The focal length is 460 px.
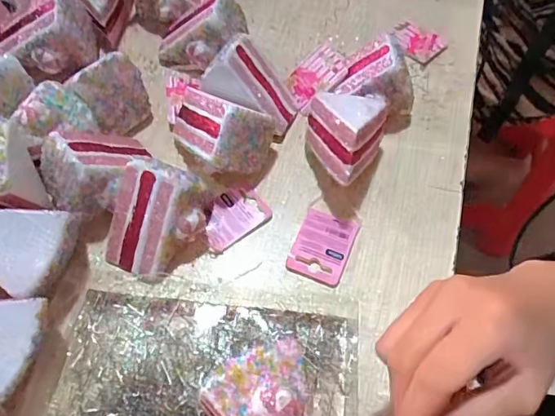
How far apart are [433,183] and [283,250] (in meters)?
0.153

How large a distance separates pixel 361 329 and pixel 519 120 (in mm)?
574

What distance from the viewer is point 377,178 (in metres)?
0.417

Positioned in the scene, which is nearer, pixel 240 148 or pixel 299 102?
pixel 240 148

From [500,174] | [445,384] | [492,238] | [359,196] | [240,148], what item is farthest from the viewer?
[492,238]

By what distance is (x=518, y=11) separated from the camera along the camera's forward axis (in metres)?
0.660

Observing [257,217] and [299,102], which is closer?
[257,217]

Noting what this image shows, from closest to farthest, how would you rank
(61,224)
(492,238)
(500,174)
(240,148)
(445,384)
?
(445,384) < (61,224) < (240,148) < (500,174) < (492,238)

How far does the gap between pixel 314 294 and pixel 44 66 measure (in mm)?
327

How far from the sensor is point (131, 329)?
0.340m

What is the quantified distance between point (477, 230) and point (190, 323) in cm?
84.4

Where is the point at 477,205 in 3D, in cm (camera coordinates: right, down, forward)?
(42.1, -0.4, 96.6)

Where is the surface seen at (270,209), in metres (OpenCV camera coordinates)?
(-0.006, 0.001, 0.395)

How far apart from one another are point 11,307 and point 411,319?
0.794ft

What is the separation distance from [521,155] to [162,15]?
2.301 feet

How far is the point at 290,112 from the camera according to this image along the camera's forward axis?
438 millimetres

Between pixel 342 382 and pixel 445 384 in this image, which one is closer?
pixel 445 384

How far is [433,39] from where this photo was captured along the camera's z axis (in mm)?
488

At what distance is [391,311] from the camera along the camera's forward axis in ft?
1.171

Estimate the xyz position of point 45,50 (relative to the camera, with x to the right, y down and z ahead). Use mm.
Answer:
(-213, -144, 422)

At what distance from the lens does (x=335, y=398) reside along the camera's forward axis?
32.1 centimetres

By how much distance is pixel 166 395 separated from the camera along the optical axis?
31.5 centimetres

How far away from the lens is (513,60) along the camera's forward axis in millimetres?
680
